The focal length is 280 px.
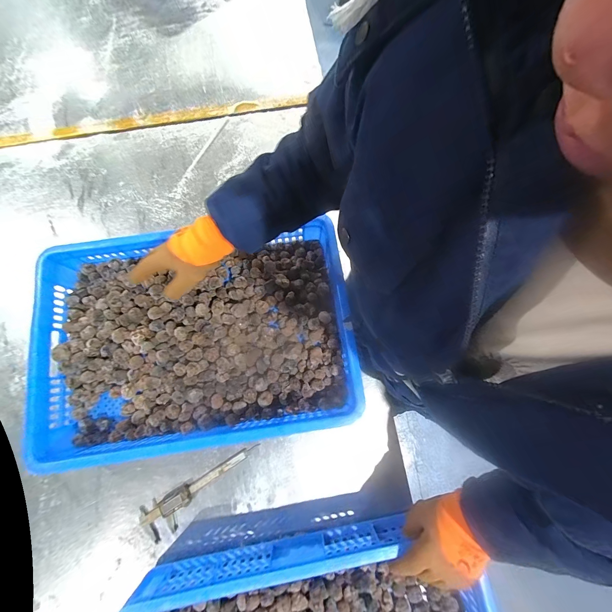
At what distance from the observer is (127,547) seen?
1.757 feet

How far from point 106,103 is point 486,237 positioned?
101.3cm

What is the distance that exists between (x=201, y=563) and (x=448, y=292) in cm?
64.3

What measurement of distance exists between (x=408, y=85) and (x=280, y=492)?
63.9 centimetres

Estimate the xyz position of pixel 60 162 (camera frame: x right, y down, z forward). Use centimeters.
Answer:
(-62.0, -36.2, 70.6)

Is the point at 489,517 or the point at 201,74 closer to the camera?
the point at 489,517

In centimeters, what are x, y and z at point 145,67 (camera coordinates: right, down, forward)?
(-44.0, -65.4, 76.7)

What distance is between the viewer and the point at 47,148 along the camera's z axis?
0.71 m

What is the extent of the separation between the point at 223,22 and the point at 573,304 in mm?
1134

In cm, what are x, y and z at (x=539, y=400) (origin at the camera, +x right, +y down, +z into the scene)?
(11.9, 4.8, 14.2)

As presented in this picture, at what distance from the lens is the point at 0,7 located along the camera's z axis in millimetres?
803

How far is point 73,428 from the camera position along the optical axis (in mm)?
556

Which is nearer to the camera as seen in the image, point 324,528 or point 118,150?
point 324,528

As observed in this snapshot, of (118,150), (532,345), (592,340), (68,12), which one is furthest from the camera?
(68,12)

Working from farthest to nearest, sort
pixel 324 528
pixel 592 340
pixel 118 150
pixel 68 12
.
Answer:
pixel 68 12, pixel 118 150, pixel 324 528, pixel 592 340

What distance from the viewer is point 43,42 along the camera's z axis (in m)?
0.80

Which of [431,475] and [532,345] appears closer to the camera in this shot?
[532,345]

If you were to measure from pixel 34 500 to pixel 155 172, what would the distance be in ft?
2.46

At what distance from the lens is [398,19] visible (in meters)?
0.15

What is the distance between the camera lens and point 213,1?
0.83 metres

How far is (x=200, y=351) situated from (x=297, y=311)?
0.696 feet

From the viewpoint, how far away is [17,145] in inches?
28.05

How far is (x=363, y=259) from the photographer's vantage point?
0.23 m
